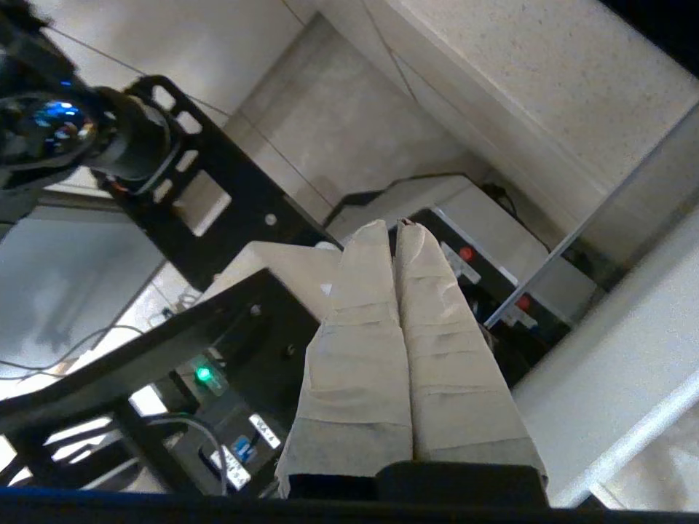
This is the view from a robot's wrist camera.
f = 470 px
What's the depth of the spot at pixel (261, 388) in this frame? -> 248 mm
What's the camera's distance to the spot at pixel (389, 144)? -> 1219 mm
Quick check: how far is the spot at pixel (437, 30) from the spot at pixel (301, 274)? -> 256 mm
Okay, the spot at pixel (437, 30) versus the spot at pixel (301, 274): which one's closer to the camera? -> The spot at pixel (301, 274)
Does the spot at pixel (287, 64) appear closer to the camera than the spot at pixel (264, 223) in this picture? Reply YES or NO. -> NO
